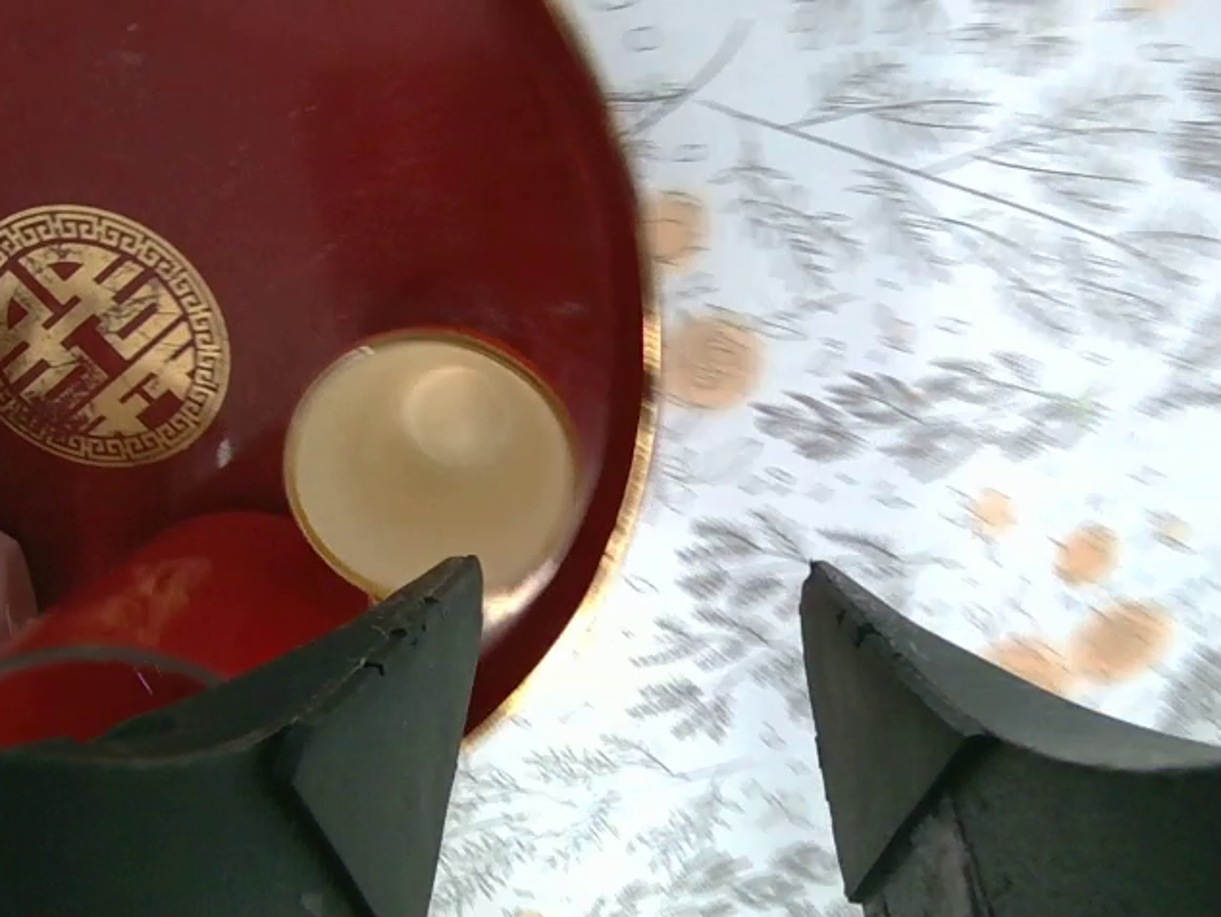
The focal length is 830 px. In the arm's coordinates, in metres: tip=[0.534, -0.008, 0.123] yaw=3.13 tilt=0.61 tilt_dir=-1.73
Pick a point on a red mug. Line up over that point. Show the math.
Red mug: at (58, 694)
Going straight down, the gripper lands at: (608, 448)
Offset right in the picture ≈ -0.112 m
Offset up in the picture ≈ -0.027 m
Picture right, in the arm's axes = (cos(yaw), sin(yaw)) = (cos(3.13), sin(3.13)) = (-1.000, 0.012)
Picture up, in the arm's axes = (-sin(yaw), cos(yaw)) = (-0.012, -1.000)
Move = offset right × picture right + offset up × picture up = -0.112 × (-1.000, 0.012) + (-0.027) × (-0.012, -1.000) = (0.112, 0.026) m
Goal = tip + move = (0.534, -0.008) + (0.112, 0.026) = (0.646, 0.018) m
Length of the move = √(0.112² + 0.026²) = 0.115 m
Lined up before moving (within 0.02 m)? 0.115 ≥ 0.02, so no
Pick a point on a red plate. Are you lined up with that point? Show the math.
Red plate: at (285, 178)
Going straight down, the gripper lands at: (608, 448)
Offset right in the picture ≈ -0.082 m
Offset up in the picture ≈ 0.073 m
Picture right, in the arm's axes = (cos(yaw), sin(yaw)) = (cos(3.13), sin(3.13)) = (-1.000, 0.012)
Picture up, in the arm's axes = (-sin(yaw), cos(yaw)) = (-0.012, -1.000)
Move = offset right × picture right + offset up × picture up = -0.082 × (-1.000, 0.012) + 0.073 × (-0.012, -1.000) = (0.081, -0.074) m
Goal = tip + move = (0.534, -0.008) + (0.081, -0.074) = (0.615, -0.082) m
Length of the move = √(0.081² + (-0.074)²) = 0.110 m
Lined up (within 0.02 m)? 0.110 ≥ 0.02, so no
